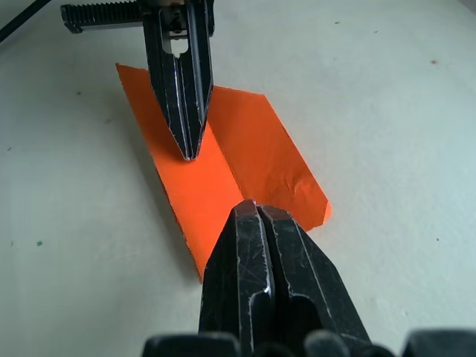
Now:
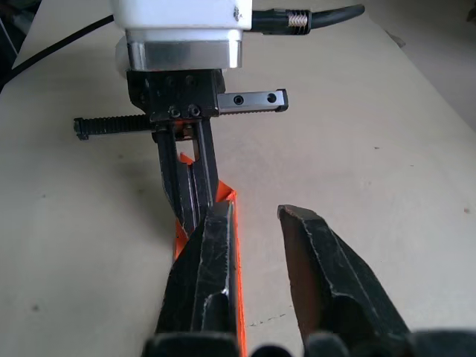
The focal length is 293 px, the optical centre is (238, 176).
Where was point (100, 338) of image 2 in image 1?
[104, 254]
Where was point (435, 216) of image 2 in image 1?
[402, 76]
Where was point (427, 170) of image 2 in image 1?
[389, 35]
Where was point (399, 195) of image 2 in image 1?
[364, 65]
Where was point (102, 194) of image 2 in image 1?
[68, 133]
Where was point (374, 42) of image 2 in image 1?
out of view
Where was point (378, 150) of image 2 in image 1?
[337, 27]
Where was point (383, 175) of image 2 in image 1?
[346, 50]
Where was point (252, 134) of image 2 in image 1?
hidden
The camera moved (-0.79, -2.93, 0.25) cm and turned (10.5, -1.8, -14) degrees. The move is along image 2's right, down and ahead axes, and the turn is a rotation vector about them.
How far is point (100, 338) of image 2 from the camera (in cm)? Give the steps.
In image 1: (104, 254)
Lens distortion: small
Corrected for the turn = (104, 254) rotated by (-10.5, 1.8, 14) degrees = (86, 277)
Parallax in y = 277 - 338 = -61 px
Pixels from centre = 277 - 176 = 101 px
Depth = (focal length · move down - pixels from centre · move ahead) / parallax = (293 · (-2.93) - 101 · 0.25) / (-61) = (-858.49 - 25.25) / (-61) = -883.74 / (-61) = 14.5 cm
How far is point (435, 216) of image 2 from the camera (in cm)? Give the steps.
In image 1: (402, 76)
Lens distortion: small
Corrected for the turn = (402, 76) rotated by (-10.5, 1.8, 14) degrees = (421, 174)
Parallax in y = 174 - 216 = -42 px
Pixels from centre = 174 - 176 = -2 px
Depth = (focal length · move down - pixels from centre · move ahead) / parallax = (293 · (-2.93) - (-2) · 0.25) / (-42) = (-858.49 - (-0.5)) / (-42) = -857.99 / (-42) = 20.4 cm
